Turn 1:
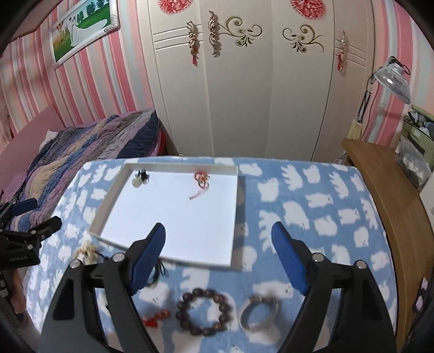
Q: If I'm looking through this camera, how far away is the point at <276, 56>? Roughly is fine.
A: 75 cm
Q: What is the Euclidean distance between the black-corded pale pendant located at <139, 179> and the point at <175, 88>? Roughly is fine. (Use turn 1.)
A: 80 cm
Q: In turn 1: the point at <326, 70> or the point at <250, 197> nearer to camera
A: the point at <250, 197>
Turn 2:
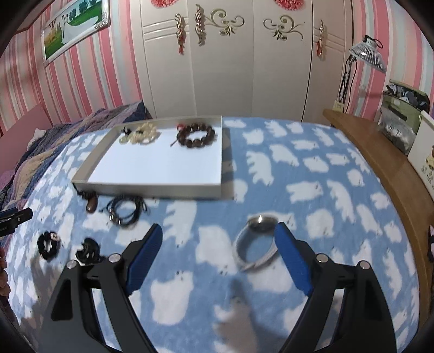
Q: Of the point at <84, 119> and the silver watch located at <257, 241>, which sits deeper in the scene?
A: the point at <84, 119>
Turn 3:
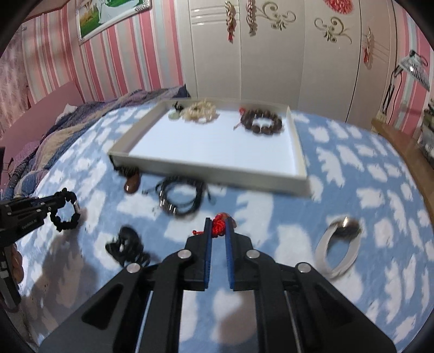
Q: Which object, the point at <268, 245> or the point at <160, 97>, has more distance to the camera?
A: the point at <160, 97>
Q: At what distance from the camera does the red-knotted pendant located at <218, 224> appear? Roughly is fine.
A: 12 cm
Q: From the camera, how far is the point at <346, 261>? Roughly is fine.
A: 14 cm
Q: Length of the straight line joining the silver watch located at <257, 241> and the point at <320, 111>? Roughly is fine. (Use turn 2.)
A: 128 cm
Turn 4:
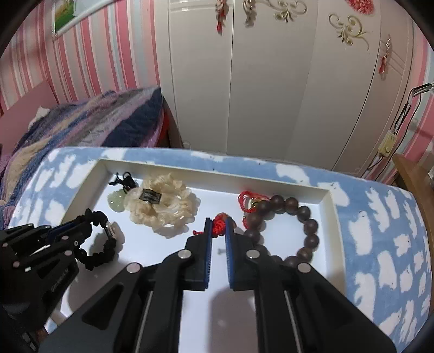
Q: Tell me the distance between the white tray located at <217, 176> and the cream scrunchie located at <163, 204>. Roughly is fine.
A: 7 cm
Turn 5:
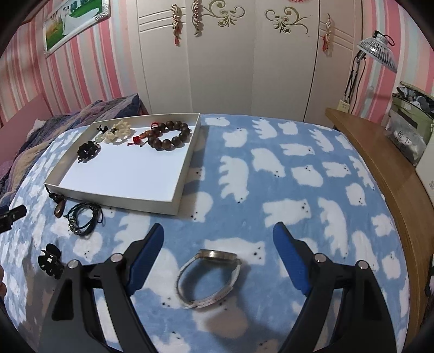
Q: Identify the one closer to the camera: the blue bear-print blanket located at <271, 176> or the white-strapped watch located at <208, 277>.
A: the white-strapped watch
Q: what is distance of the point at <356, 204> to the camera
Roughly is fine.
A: 22 cm
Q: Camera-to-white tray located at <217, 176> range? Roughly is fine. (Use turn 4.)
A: 19 cm
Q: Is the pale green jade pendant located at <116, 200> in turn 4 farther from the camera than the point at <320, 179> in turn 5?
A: no
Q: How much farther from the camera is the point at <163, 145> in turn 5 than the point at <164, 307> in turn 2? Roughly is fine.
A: 16 cm
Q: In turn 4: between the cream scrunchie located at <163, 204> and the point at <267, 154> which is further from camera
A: the point at <267, 154>
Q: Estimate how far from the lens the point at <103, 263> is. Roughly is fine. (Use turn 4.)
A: 14 cm
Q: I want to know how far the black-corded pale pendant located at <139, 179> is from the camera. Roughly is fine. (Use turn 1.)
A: 43 cm
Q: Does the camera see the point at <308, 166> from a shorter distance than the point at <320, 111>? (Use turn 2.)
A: yes
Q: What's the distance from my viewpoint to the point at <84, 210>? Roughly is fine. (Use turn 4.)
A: 18 cm
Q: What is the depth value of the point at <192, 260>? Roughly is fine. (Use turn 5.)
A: 16 cm
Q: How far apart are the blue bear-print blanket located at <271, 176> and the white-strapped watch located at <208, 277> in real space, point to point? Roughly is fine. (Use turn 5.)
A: 18 cm
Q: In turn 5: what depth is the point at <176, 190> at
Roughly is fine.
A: 21 cm
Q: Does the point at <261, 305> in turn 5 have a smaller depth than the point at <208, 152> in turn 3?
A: yes
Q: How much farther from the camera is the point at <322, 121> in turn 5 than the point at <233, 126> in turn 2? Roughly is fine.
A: 60 cm
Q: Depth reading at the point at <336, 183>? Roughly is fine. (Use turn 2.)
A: 28 cm
